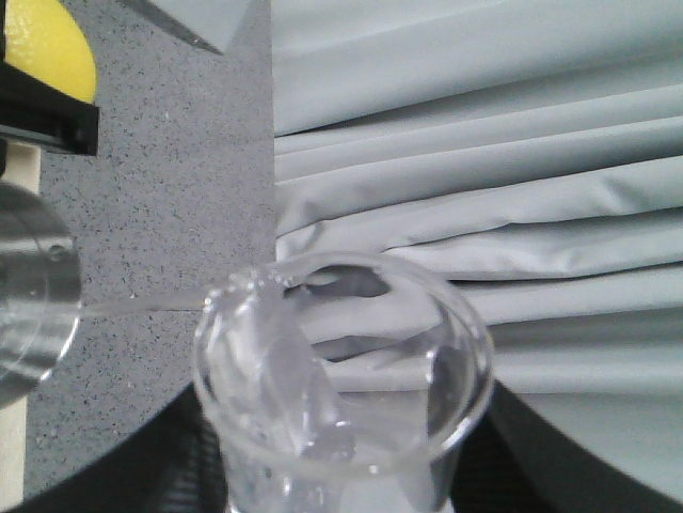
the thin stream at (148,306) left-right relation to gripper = left
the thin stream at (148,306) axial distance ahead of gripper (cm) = 23.9
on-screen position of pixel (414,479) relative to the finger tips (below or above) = below
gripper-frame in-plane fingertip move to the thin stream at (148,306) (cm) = 13.8 to the left / 10.2 down
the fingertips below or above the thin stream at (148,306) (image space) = below
